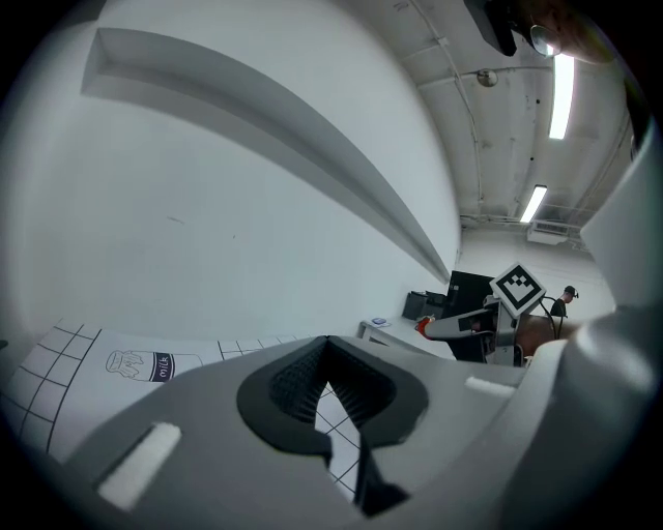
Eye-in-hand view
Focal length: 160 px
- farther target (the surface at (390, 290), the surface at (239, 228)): the surface at (390, 290)
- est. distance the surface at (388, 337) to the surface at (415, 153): 123.6 centimetres
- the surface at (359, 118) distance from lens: 48.5 centimetres
